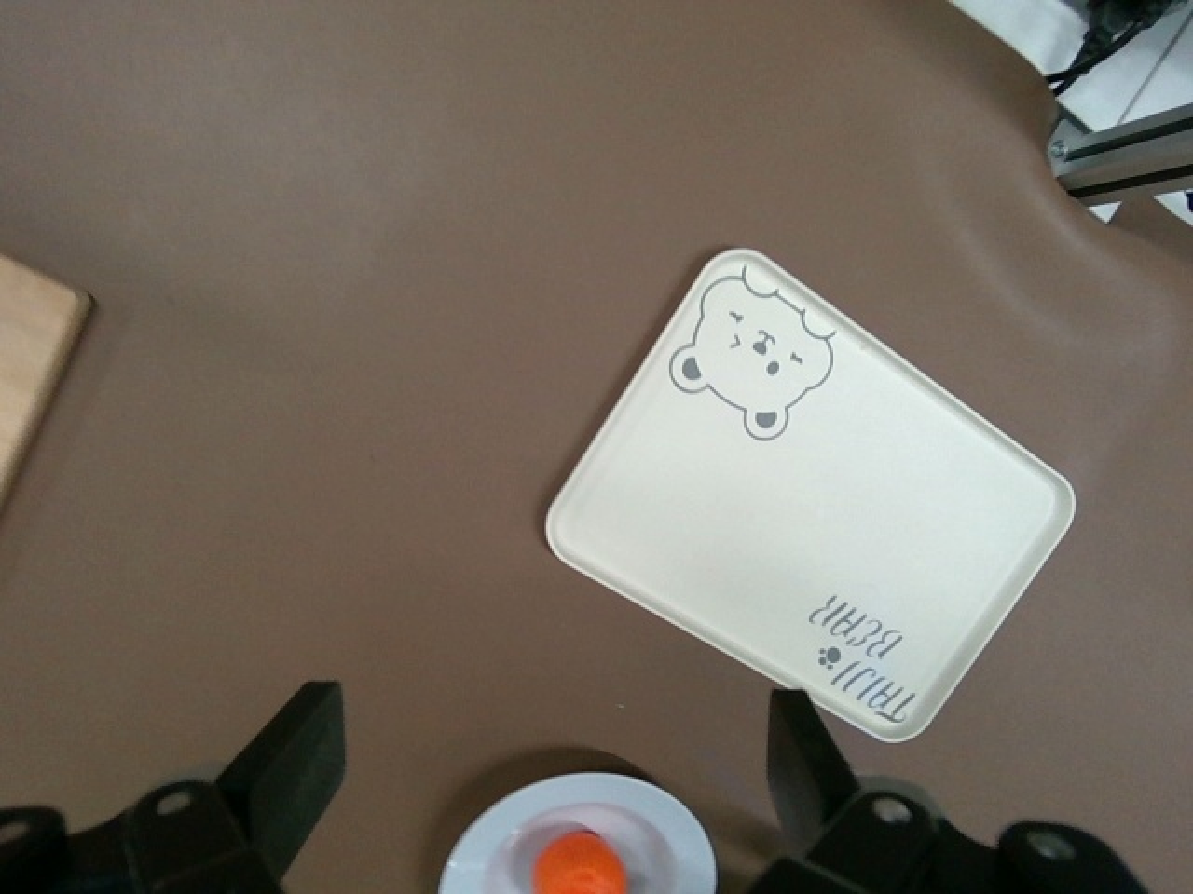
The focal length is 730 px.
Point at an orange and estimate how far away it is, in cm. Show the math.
Position in the image: (578, 865)
Edge pixels: (537, 862), (619, 862)
Size in pixels = 619 - 537 = 82 px
True size: about 6.5 cm
Distance = focal length * true size / size in pixels = 730 * 6.5 / 82 = 57.9 cm
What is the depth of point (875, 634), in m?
0.598
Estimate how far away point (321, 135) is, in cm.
47.2
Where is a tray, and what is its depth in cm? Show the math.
Position in the image: (785, 492)
Edge pixels: (719, 647), (908, 363)
Size in pixels = sqrt((908 - 719)^2 + (647 - 363)^2) = 341 px
True size: about 26.8 cm
Distance = focal length * true size / size in pixels = 730 * 26.8 / 341 = 57.4 cm
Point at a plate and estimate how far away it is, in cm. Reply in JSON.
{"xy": [657, 837], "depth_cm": 58.2}
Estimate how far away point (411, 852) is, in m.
0.575
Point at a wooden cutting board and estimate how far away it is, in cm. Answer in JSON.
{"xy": [43, 315], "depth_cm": 45.6}
